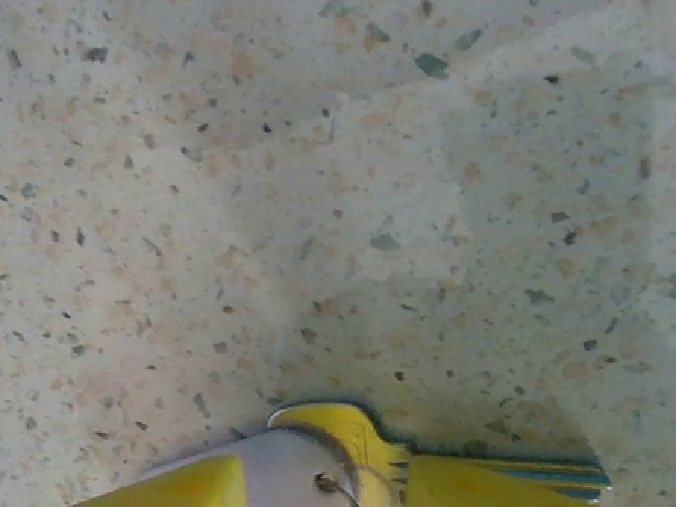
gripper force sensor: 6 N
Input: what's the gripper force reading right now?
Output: the gripper force reads 6 N.
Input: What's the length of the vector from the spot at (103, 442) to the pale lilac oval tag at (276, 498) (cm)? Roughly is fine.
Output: 4
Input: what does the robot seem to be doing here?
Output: probably gripping a small tagged item
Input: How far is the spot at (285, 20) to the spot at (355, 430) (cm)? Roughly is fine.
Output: 7
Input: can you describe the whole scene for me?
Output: the view is mostly a pale speckled surface that looks like terrazzo, with grey, green and peach flecks and some soft shadows. at the bottom edge there are two yellow gripper fingers, with a pale lilac-white piece that has a small hole and a bit of metal through it, plus a flat yellow piece beside it.
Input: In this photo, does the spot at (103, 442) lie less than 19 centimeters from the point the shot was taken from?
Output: yes
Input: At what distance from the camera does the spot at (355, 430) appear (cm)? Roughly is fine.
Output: 10
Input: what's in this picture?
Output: a speckled terrazzo-like surface with yellow gripper fingers at the bottom edge around a pale tag-like piece and a flat yellow part.
